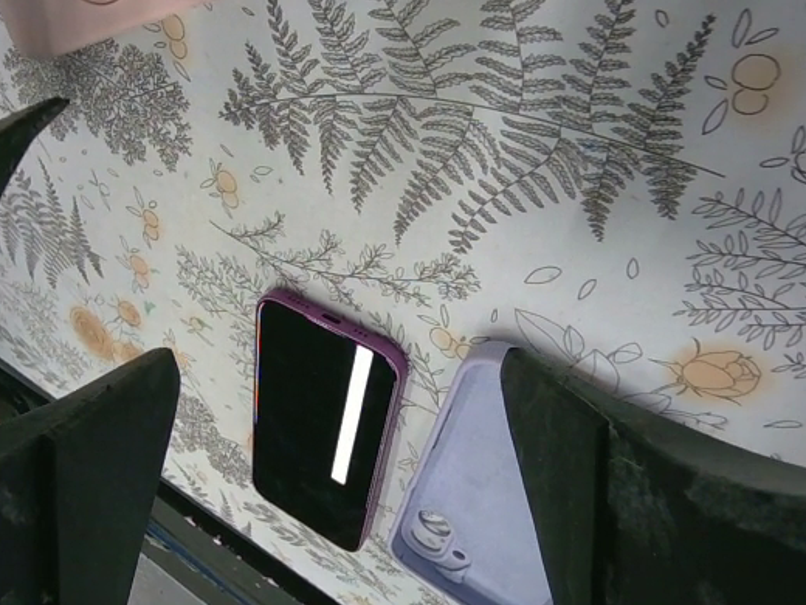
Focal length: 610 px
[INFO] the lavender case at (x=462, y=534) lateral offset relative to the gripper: 55 mm right
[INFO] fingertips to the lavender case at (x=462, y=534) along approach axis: 8 mm
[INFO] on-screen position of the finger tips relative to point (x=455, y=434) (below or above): above
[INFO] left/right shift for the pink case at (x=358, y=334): 8 mm right
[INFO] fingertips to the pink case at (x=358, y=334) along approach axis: 59 mm
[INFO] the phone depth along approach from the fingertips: 55 mm
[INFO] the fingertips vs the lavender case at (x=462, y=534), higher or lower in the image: higher
